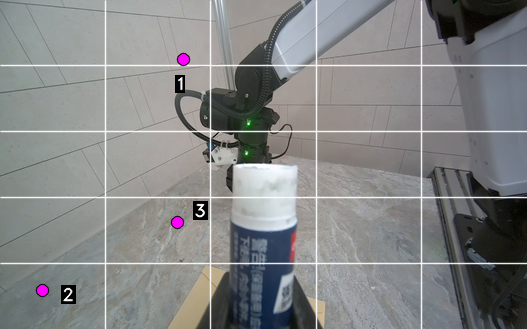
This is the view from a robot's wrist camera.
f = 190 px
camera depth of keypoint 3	47.0 cm
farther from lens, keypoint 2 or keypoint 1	Keypoint 1
